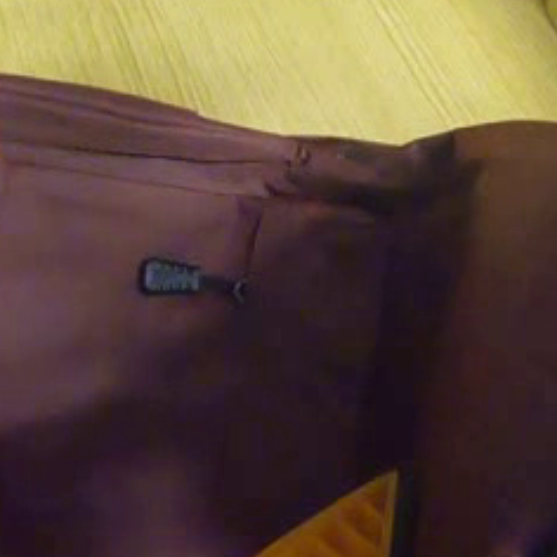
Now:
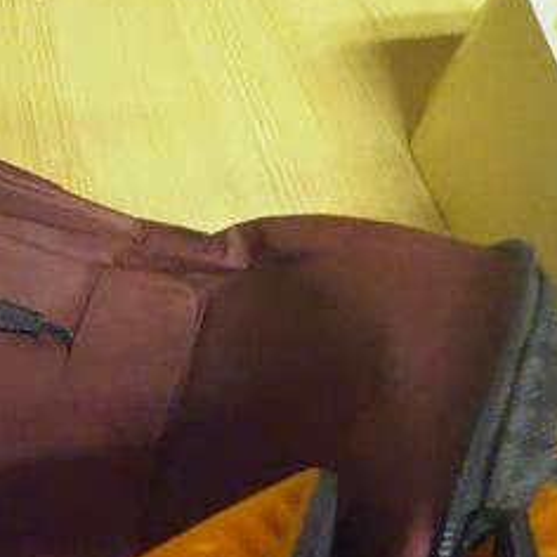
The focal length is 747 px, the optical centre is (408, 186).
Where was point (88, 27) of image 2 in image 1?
out of view
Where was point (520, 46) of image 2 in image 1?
out of view
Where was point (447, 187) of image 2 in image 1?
out of view
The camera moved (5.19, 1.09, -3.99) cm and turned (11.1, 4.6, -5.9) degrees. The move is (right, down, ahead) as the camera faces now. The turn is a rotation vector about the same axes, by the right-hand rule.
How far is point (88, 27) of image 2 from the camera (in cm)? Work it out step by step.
Same point in image 1: out of view, so can't triangulate
Depth by eye ≈ 44.6 cm
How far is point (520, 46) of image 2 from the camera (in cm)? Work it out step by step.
Same point in image 1: out of view, so can't triangulate
Depth by eye ≈ 36.4 cm
